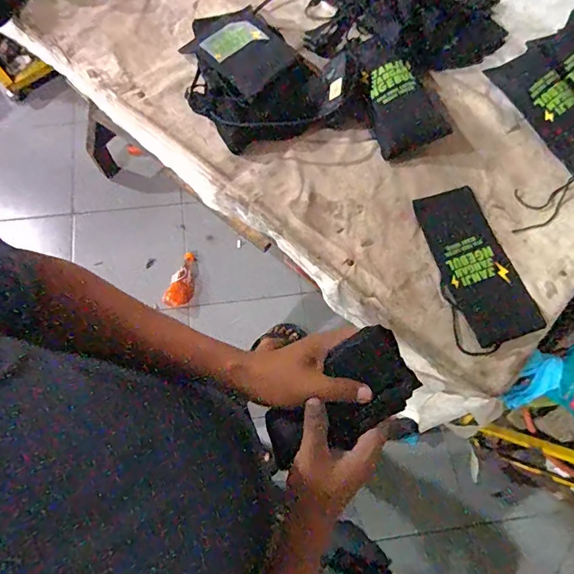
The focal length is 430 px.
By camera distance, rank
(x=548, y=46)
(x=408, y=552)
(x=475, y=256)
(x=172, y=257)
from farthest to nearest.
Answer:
1. (x=172, y=257)
2. (x=408, y=552)
3. (x=548, y=46)
4. (x=475, y=256)

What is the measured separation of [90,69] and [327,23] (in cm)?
37.7

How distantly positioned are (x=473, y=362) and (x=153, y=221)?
4.431ft

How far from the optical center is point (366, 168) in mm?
613

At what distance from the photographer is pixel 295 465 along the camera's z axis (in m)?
0.382

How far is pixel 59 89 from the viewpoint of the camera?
5.468 feet

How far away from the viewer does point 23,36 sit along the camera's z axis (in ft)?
2.381

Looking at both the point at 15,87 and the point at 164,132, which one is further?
the point at 15,87

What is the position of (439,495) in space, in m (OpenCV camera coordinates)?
(0.495, 0.677, 1.399)

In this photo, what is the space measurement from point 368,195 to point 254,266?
979 millimetres

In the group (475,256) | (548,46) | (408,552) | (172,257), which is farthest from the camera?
(172,257)

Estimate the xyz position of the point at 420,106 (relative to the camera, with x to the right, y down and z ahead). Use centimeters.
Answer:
(18.9, -25.5, 61.1)

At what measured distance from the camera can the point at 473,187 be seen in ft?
1.976

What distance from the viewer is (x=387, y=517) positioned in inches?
52.14

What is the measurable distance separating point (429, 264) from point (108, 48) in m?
0.600

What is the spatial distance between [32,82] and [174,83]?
1.349 meters

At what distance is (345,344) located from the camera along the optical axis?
38.3cm

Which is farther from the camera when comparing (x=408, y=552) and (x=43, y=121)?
(x=43, y=121)

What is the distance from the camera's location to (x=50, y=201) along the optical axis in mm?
1658

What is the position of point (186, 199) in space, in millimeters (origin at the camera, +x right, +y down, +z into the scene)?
(-373, -328, 1606)

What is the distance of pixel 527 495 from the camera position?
130.3 centimetres

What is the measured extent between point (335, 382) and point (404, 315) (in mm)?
209

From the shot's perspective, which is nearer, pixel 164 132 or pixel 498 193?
pixel 498 193
